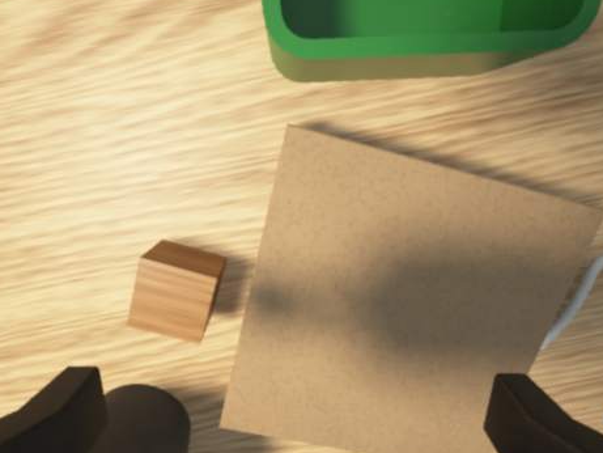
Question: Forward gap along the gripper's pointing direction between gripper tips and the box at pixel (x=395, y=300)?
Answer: roughly 8.6 centimetres

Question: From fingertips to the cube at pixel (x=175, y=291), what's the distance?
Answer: roughly 9.8 centimetres

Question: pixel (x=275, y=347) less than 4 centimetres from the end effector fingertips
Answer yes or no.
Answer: no

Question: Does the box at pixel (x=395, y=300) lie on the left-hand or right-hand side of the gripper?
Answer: right

